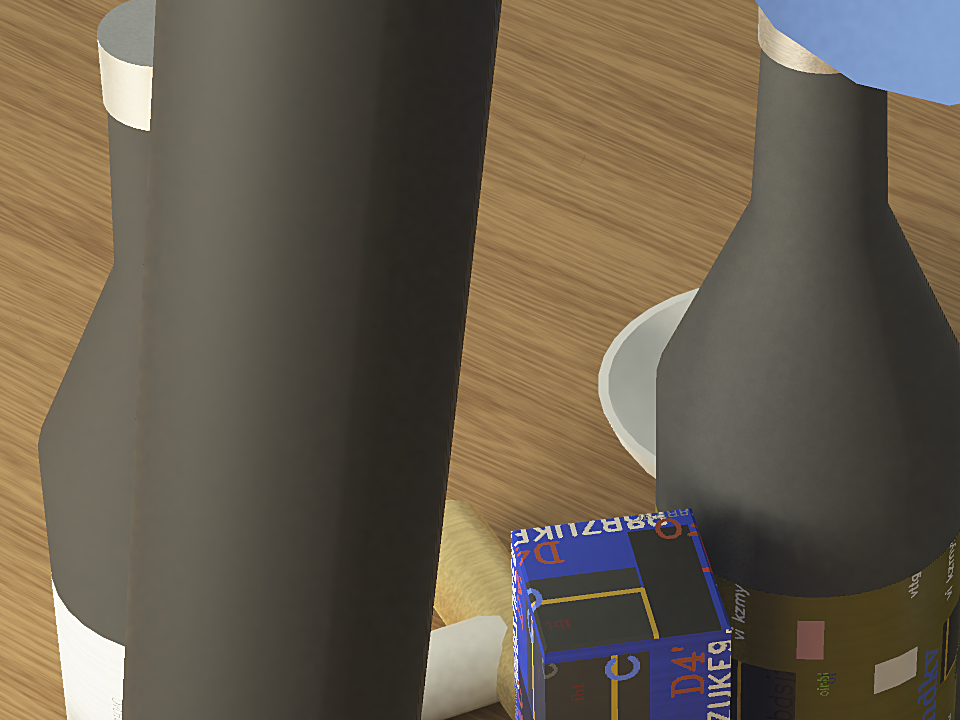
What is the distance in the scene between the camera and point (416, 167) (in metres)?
0.73

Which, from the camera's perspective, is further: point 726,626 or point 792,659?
point 792,659

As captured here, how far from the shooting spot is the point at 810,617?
1.02m

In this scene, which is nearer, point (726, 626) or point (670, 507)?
point (726, 626)

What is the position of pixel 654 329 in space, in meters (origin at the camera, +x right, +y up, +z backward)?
(0.053, 0.009, -1.307)

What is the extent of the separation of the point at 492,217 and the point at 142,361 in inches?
24.39

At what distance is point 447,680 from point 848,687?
18.5 cm

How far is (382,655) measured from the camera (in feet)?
2.66

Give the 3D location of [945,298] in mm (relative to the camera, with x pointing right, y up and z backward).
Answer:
(148, 20, -1360)

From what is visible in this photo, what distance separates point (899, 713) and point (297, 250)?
13.88 inches

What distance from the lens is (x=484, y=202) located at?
4.621 feet

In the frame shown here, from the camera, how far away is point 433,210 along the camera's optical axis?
0.74m

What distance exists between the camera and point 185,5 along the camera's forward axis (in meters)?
0.72

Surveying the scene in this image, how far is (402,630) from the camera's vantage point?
0.81 metres

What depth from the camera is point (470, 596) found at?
1213 mm

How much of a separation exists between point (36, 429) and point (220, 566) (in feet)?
1.75

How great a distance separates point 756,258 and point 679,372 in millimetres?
39

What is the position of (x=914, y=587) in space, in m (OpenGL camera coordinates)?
(0.104, -0.055, -1.024)

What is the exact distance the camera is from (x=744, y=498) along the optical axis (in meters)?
1.00

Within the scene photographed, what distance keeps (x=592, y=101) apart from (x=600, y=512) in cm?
22.0

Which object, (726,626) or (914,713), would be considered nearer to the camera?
(726,626)
